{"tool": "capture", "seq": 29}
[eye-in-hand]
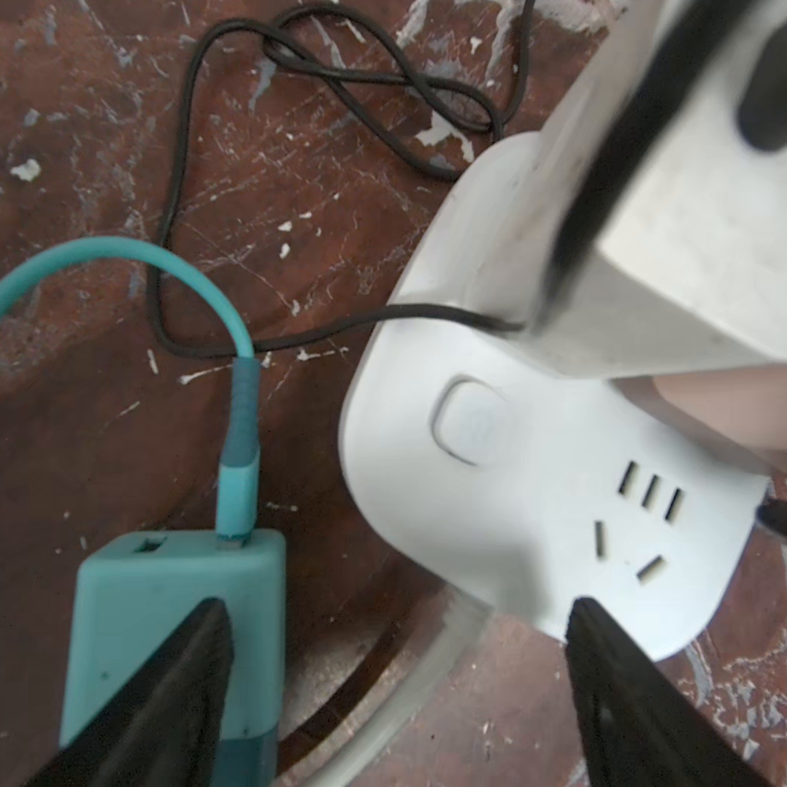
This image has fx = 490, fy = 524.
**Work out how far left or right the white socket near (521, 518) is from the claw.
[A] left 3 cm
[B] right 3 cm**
B

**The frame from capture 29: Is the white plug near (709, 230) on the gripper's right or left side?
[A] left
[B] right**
B

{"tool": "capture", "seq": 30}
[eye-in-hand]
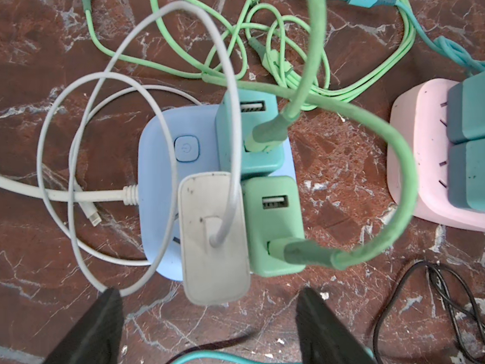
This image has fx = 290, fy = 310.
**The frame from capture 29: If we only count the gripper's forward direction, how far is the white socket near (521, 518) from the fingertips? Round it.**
2 cm

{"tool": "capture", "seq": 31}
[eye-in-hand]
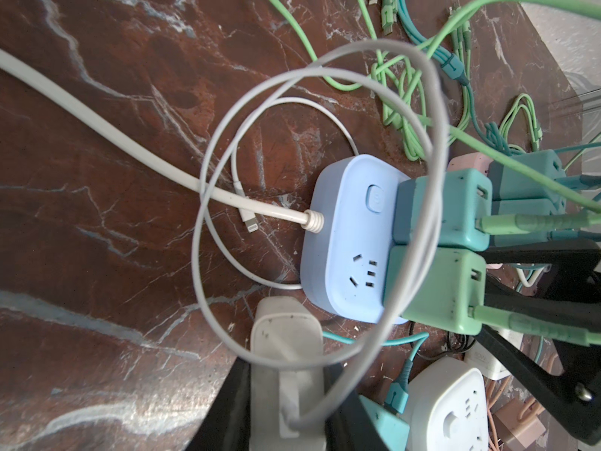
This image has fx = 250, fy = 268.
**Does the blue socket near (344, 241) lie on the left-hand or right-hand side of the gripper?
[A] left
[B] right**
B

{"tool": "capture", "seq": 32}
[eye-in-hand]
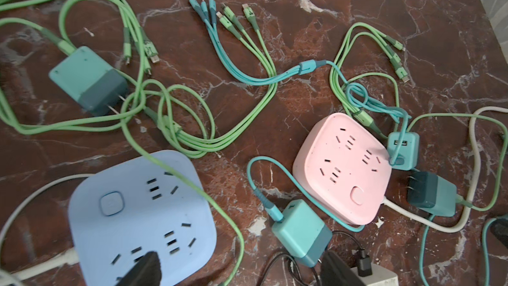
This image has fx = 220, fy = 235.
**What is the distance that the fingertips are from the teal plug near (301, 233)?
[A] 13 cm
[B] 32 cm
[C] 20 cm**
A

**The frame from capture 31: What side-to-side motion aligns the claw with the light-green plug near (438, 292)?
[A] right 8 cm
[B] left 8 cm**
A

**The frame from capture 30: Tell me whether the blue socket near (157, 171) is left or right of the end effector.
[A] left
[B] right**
A

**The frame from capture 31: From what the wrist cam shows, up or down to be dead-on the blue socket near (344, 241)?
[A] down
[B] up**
B

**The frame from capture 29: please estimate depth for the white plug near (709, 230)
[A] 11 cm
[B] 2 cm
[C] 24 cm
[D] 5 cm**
D

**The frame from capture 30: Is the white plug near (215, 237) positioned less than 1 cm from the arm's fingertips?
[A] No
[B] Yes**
A

